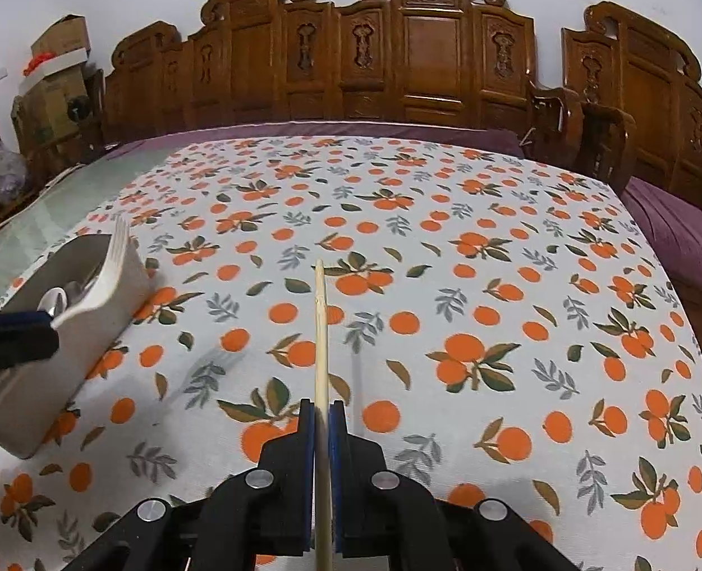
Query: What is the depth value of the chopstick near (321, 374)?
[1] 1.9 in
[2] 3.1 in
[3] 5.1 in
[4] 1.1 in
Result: [3]
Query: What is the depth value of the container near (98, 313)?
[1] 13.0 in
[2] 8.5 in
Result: [2]
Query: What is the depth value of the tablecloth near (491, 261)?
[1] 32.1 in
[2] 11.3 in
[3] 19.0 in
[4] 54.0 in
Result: [2]
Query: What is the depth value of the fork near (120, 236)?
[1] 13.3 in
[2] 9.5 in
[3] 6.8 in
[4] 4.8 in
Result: [2]
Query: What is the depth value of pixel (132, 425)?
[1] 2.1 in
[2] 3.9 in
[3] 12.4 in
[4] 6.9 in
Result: [4]
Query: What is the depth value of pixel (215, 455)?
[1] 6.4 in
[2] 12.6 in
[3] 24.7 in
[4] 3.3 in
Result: [1]
